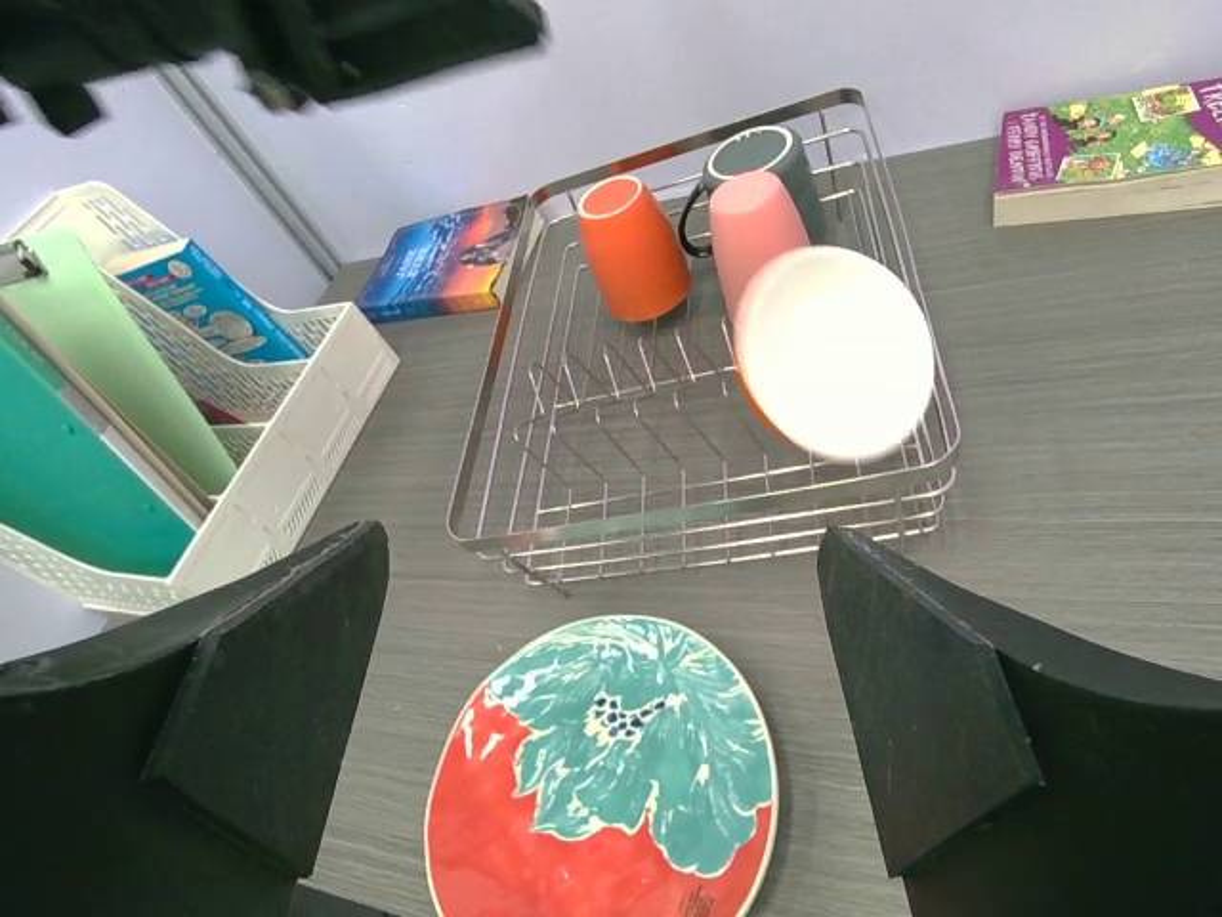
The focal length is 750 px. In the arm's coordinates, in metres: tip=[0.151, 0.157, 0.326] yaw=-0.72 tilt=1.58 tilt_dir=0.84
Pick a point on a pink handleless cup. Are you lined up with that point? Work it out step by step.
Pink handleless cup: pixel (757, 228)
Where the gripper would land if lowered vertically: (854, 877)
Error right in the picture ≈ 0.029 m, after correcting for the viewing angle (in raw pixels, the point is left of the landing spot)
Error up in the picture ≈ 0.385 m
Picture right, in the arm's axes = (cos(yaw), sin(yaw)) = (cos(-0.72), sin(-0.72)) = (0.752, -0.659)
Picture up, in the arm's axes = (-sin(yaw), cos(yaw)) = (0.659, 0.752)
Move = error right × picture right + error up × picture up = 0.029 × (0.752, -0.659) + 0.385 × (0.659, 0.752) = (0.276, 0.270) m
Target = tip + move = (0.151, 0.157) + (0.276, 0.270) = (0.427, 0.427) m
Distance to move = √(0.276² + 0.270²) = 0.386 m
Lined up (within 0.02 m)? 0.386 ≥ 0.02, so no
